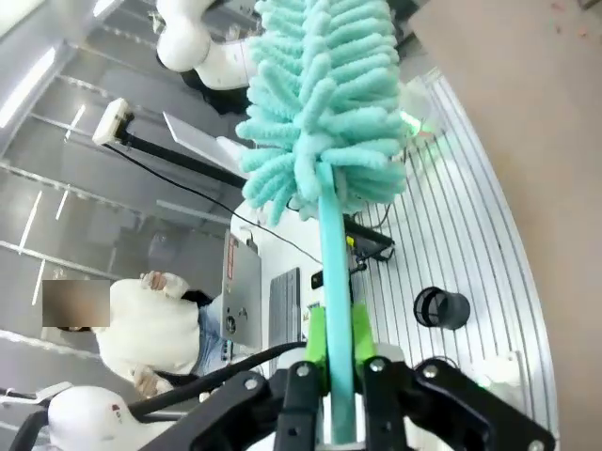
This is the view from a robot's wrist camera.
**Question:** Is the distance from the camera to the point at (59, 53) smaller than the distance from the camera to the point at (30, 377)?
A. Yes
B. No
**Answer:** B.

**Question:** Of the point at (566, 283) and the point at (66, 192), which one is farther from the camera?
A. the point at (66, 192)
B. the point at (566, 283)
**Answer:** A.

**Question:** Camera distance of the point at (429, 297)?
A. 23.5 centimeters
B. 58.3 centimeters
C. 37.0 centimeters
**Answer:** B.

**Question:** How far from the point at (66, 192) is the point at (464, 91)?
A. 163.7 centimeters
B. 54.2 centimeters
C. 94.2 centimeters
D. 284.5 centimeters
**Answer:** D.

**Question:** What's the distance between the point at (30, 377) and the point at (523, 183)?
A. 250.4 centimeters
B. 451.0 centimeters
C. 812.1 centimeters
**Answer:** A.

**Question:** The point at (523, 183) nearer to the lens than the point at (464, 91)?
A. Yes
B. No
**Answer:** A.

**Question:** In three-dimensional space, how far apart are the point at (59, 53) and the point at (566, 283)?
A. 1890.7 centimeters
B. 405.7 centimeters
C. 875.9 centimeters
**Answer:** B.

